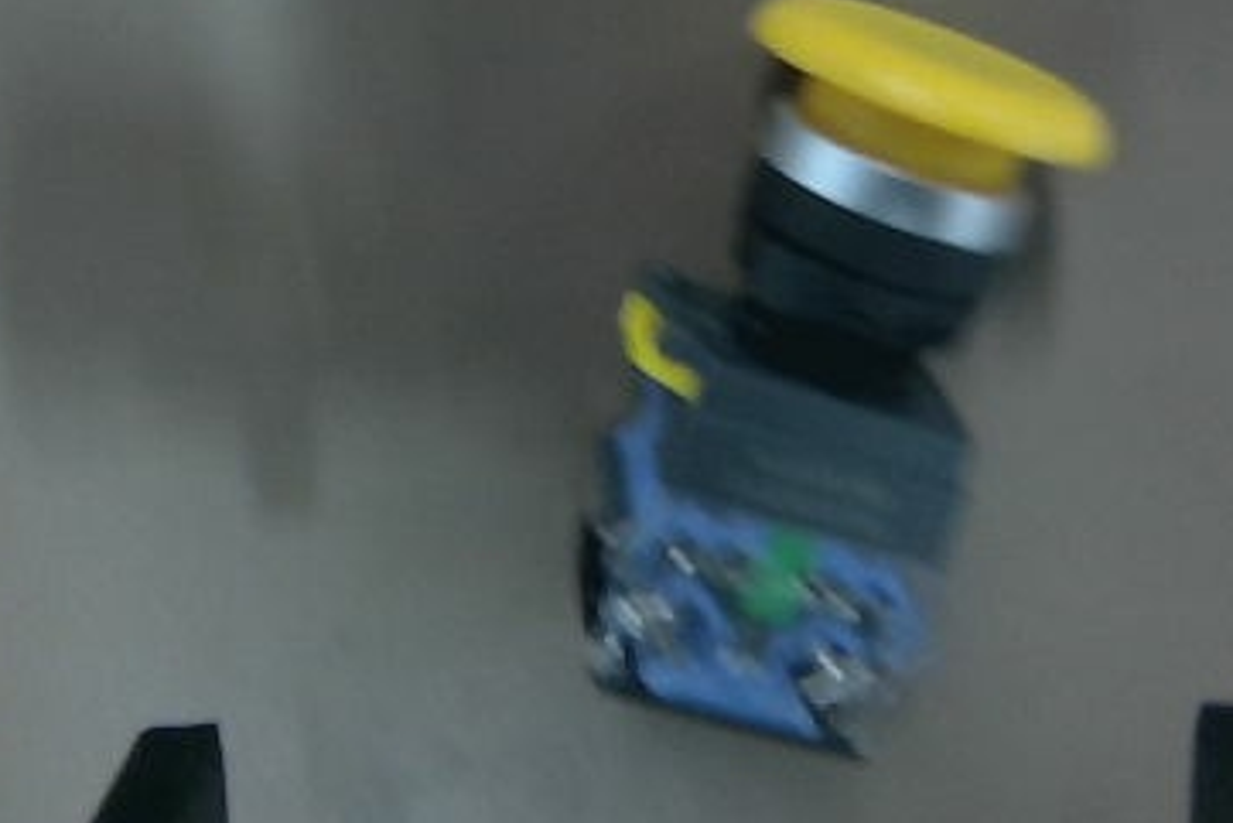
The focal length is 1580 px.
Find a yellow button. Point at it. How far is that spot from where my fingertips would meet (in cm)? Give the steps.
Where the fingertips would meet: pixel (695, 752), depth: about 16.0 cm
Yellow button: pixel (917, 93), depth: about 16.2 cm
Forward = object depth - fingertip depth = 16.2 - 16.0 = 0.2 cm
Right of the fingertips: about 2.3 cm
Down from the fingertips: about -6.7 cm
Distance = sqrt(forward^2 + right^2 + down^2) = sqrt(0.2^2 + 2.3^2 + (-6.7)^2) = 7.1 cm
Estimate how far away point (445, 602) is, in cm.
20.2
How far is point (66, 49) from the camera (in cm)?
18.4
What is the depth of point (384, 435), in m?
0.20
